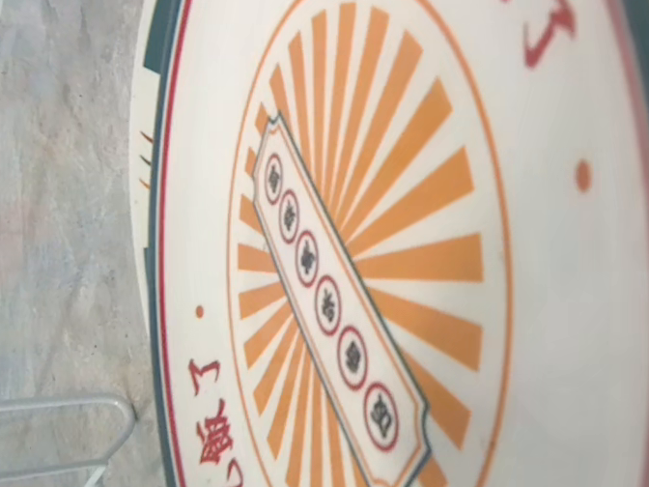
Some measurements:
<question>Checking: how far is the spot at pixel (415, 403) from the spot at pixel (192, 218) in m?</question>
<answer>0.098 metres</answer>
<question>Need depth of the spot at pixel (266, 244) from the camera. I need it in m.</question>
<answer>0.165 metres</answer>
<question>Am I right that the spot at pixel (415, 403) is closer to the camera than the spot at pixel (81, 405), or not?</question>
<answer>yep</answer>
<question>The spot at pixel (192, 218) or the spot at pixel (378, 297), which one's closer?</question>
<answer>the spot at pixel (378, 297)</answer>
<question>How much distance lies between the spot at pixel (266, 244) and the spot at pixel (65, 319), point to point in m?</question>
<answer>0.243 metres</answer>
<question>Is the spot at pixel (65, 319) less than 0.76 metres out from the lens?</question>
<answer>yep</answer>
